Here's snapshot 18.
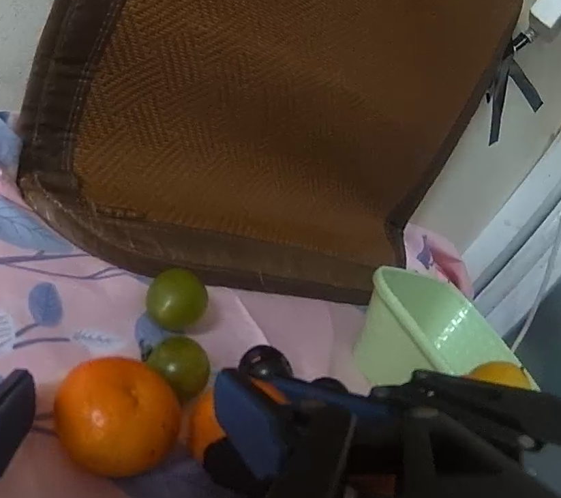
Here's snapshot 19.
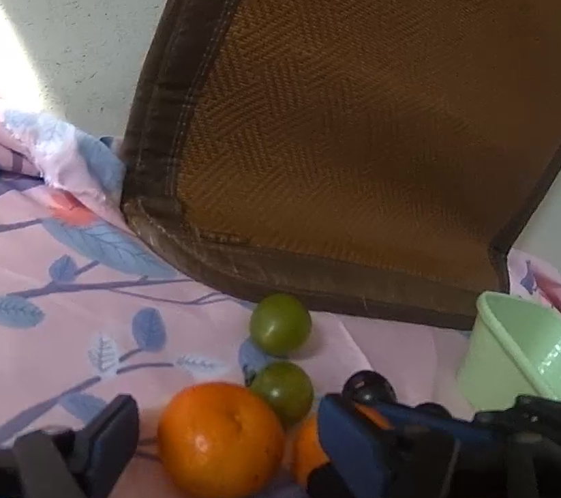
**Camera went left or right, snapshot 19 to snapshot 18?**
right

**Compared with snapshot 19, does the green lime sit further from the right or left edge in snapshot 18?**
right

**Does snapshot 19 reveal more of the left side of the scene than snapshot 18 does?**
yes

